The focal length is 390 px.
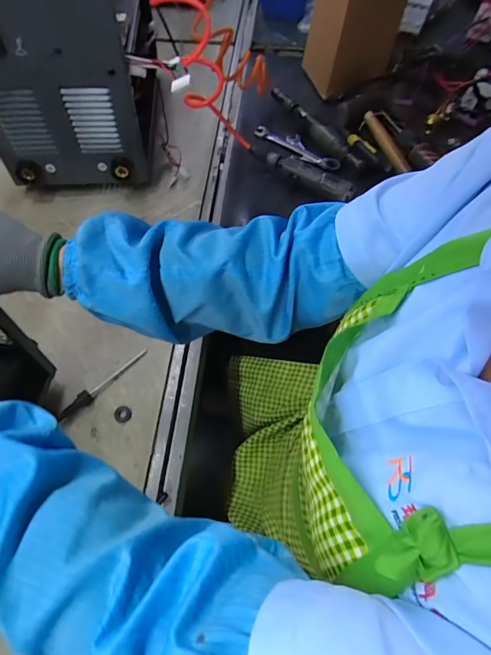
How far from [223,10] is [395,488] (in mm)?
1407

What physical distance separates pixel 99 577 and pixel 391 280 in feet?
0.871

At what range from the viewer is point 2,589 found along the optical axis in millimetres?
191

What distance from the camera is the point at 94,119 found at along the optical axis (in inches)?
23.26

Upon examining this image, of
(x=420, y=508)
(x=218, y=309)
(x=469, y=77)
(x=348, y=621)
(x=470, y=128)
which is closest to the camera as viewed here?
(x=348, y=621)

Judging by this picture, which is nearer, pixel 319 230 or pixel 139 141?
pixel 319 230

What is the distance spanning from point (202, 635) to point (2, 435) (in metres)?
0.154

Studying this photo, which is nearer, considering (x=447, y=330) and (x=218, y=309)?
(x=447, y=330)

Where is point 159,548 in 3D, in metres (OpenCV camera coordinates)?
(-0.051, 0.129, 0.228)

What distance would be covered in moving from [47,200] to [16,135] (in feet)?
0.405

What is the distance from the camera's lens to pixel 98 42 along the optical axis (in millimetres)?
498

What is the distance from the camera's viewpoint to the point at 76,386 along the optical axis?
54.4 centimetres

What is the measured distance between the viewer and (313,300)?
1.171 feet

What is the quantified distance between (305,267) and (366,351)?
102 mm

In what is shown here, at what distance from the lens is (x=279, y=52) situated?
94.7cm

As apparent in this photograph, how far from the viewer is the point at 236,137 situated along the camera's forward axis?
728mm

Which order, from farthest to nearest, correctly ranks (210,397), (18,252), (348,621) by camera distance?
(210,397) → (18,252) → (348,621)

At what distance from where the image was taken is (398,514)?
21.0cm

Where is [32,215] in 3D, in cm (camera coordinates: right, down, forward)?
(-38.7, -20.4, 68.5)

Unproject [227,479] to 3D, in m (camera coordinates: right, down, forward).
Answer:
(-0.058, 0.460, 1.195)

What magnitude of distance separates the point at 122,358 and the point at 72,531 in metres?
0.357

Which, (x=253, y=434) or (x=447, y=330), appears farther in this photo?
(x=253, y=434)

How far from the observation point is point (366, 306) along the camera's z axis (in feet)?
1.016
